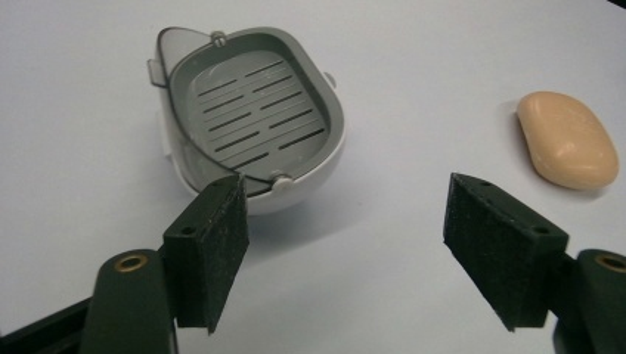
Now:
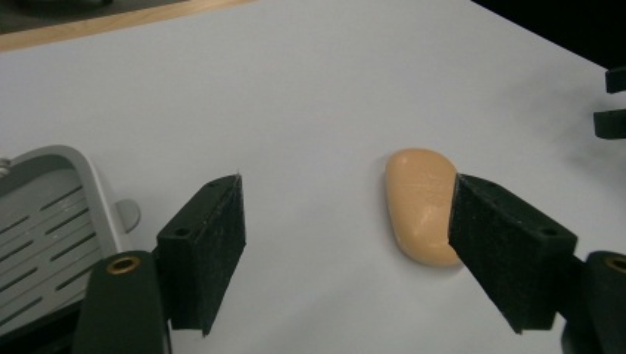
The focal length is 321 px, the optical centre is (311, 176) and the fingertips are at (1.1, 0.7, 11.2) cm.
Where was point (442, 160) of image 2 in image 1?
[576, 102]
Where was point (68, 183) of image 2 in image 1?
[269, 59]
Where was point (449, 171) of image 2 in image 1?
[586, 111]
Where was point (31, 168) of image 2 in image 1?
[240, 45]
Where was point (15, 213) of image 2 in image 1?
[225, 76]
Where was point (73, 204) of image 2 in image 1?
[274, 73]
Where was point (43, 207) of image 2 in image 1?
[248, 74]
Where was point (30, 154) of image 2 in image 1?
[242, 33]
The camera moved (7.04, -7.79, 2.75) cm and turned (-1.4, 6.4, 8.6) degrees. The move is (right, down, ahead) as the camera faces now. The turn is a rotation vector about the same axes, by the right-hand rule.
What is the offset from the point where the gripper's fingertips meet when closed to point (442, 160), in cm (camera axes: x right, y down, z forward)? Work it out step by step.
Match in image 1: (576, 102)
Lens distortion: small
With the camera's turn undone = (576, 102) rotated by (1.4, -6.4, -8.6) degrees = (509, 66)
Parallax in y = 66 - 160 = -94 px
Pixels from centre = 66 - 176 = -110 px
Depth = (focal length * move down - pixels from centre * move ahead) / parallax = (321 * (-7.79) - (-110) * 2.75) / (-94) = (-2500.59 - (-302.5)) / (-94) = -2198.09 / (-94) = 23.4 cm
Right of the camera = (x - centre x) * depth / focal length = (442 - 311) * 23.4 / 321 = 9.5 cm
Down from the camera = (y - centre y) * depth / focal length = (160 - 176) * 23.4 / 321 = -1.2 cm
Offset = (right, down, depth) - fingertips = (9.5, -1.2, 23.4) - (1.1, 0.7, 11.2) = (8.4, -1.9, 12.2) cm
Between the fingers? no
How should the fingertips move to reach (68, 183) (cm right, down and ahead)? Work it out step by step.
Match in image 1: (269, 59)
Lens distortion: small
With the camera's turn undone = (269, 59) rotated by (1.4, -6.4, -8.6) degrees = (213, 58)
Parallax in x = 213 - 68 = 145 px
Pixels from centre = 213 - 311 = -98 px
Depth = (focal length * move right - pixels from centre * move ahead) / parallax = (321 * 7.04 - (-98) * 2.75) / 145 = (2259.84 - (-269.5)) / 145 = 2529.34 / 145 = 17.4 cm
Right of the camera = (x - centre x) * depth / focal length = (68 - 311) * 17.4 / 321 = -13.2 cm
Down from the camera = (y - centre y) * depth / focal length = (183 - 176) * 17.4 / 321 = 0.4 cm
Offset = (right, down, depth) - fingertips = (-13.2, 0.4, 17.4) - (1.1, 0.7, 11.2) = (-14.3, -0.3, 6.2) cm
Between the fingers? no
